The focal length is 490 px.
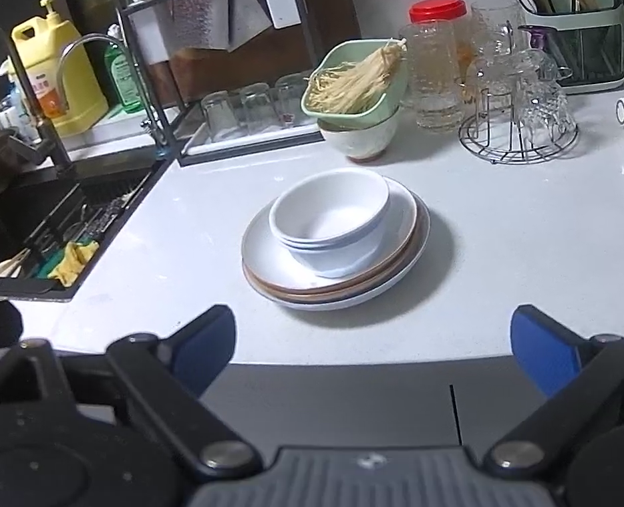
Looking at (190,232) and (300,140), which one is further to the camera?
(300,140)

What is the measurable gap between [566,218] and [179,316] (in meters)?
0.436

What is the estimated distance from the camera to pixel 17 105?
111.1 cm

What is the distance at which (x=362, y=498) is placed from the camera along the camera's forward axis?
0.052 metres

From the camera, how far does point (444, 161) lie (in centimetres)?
63.2

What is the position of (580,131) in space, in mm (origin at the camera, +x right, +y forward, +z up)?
(370, 597, 163)

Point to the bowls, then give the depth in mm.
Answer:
(330,217), 560 mm

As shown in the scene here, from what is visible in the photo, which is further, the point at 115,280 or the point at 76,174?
the point at 76,174

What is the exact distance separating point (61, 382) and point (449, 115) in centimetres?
68.1

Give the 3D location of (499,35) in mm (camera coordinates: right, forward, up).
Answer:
(254, 596, 297)

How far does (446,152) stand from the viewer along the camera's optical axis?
64.7cm

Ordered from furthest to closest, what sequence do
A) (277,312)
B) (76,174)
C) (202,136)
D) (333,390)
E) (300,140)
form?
1. (76,174)
2. (202,136)
3. (300,140)
4. (277,312)
5. (333,390)

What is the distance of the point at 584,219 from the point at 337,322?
0.925 feet

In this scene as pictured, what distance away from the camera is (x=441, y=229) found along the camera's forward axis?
0.531 meters

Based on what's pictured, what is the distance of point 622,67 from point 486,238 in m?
0.444

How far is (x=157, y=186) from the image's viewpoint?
815 mm

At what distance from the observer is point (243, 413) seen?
524mm

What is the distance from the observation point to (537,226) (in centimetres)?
48.8
